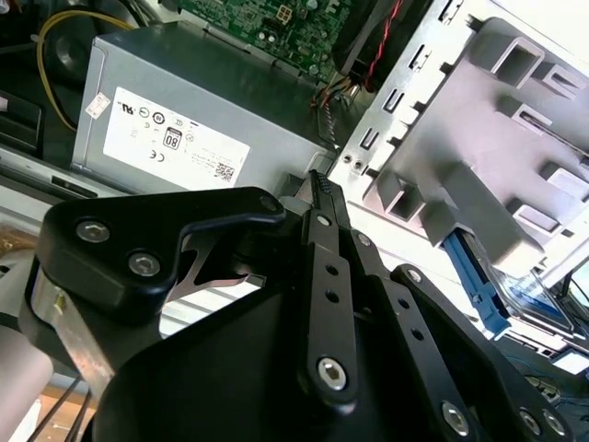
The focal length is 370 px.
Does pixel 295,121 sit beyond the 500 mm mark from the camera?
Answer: no
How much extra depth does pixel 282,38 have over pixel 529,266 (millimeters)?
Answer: around 44 mm
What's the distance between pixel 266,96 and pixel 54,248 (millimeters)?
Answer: around 189 mm
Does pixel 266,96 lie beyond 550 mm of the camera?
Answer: no
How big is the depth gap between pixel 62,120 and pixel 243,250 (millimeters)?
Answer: around 172 mm
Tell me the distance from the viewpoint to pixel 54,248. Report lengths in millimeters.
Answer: around 69 mm
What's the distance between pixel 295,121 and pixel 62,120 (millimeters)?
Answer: around 191 mm
